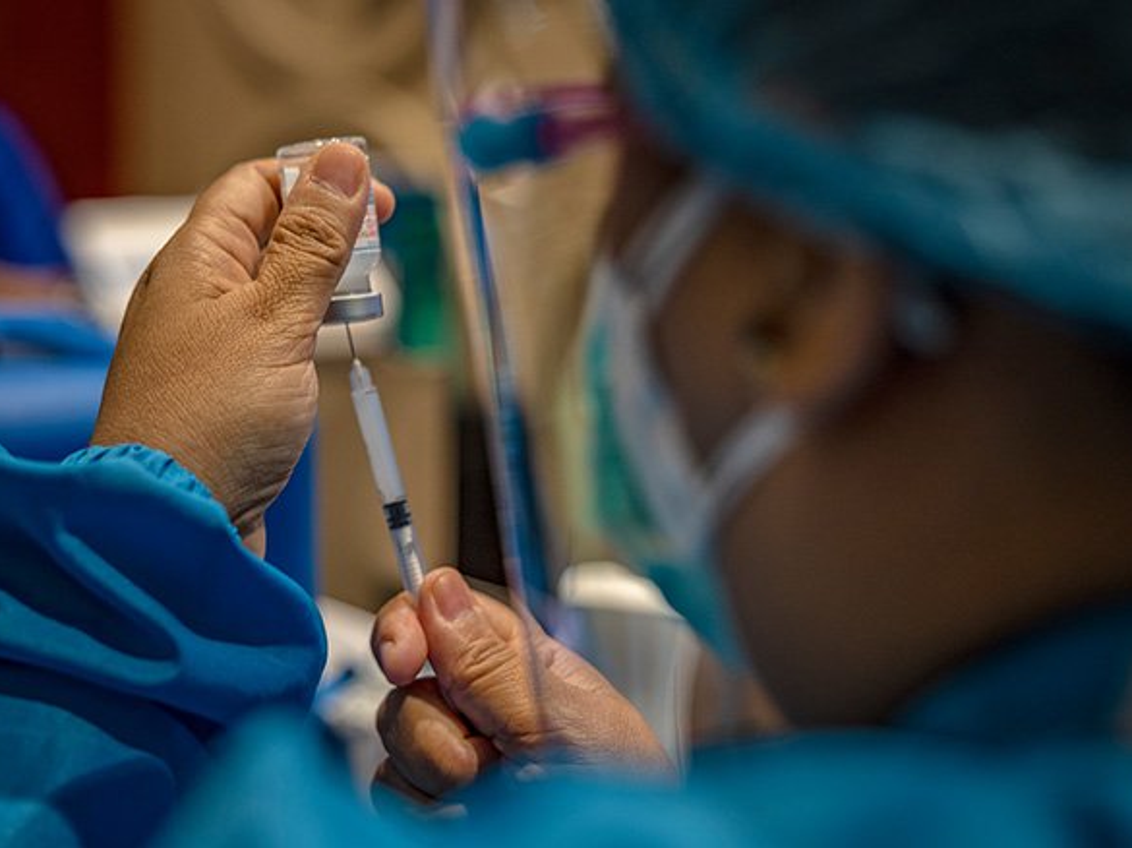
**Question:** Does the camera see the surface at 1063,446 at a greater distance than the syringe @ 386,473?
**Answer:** Nope

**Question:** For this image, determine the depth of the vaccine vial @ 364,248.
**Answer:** Roughly 51 cm

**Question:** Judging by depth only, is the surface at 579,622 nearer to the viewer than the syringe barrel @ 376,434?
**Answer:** Yep

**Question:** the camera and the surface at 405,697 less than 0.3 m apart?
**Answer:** Nope

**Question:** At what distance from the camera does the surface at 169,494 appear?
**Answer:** Roughly 47 cm

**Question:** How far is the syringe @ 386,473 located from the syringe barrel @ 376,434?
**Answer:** Roughly 1 cm

